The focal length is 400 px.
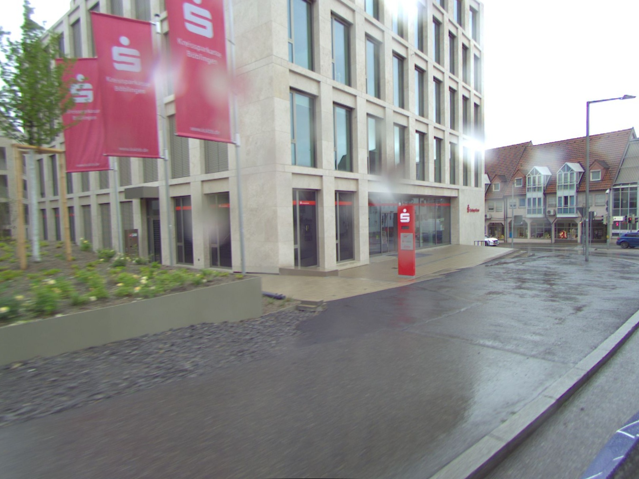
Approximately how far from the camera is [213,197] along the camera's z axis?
56.2 feet

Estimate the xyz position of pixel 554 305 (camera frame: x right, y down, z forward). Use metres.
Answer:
(4.71, 1.26, 8.04)

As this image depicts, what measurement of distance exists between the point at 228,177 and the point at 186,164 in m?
3.28

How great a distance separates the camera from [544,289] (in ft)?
32.3

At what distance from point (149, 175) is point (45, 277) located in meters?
15.5

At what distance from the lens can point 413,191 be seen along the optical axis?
23542 mm

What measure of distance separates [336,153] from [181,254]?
29.2ft

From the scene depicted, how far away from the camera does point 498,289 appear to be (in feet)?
32.9

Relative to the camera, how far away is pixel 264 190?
14818mm

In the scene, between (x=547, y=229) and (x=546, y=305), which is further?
(x=547, y=229)

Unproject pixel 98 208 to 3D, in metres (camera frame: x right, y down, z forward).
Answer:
(-13.71, -1.83, 24.23)

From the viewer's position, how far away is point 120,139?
27.8ft

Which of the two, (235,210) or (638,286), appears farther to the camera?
(235,210)

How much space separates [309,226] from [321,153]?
2.99 metres

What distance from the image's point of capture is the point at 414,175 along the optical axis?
23.3m

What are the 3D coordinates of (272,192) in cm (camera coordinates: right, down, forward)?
(-174, -168, 1457)

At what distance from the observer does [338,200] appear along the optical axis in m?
17.9

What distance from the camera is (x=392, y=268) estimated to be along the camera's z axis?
59.0 feet

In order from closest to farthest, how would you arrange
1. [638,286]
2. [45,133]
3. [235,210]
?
[45,133] < [638,286] < [235,210]

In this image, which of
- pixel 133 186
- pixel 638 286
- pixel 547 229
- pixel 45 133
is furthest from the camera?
pixel 547 229

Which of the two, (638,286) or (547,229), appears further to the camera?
(547,229)

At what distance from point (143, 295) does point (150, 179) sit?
16878 mm

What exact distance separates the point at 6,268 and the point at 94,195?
19.5 m
